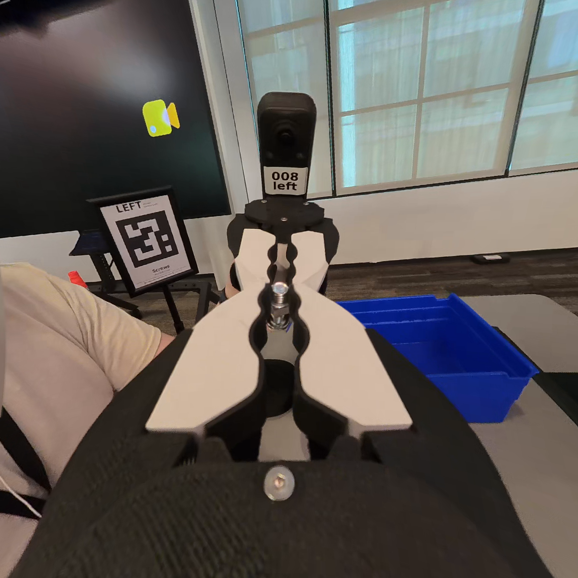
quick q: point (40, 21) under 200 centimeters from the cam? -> Yes.
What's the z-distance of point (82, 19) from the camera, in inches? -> About 44.6 inches.
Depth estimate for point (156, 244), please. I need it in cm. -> About 87.8 centimeters.
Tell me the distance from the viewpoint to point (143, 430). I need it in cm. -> About 6.1 centimeters.
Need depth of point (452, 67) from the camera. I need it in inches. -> About 88.7 inches.
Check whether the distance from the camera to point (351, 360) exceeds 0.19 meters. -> No.
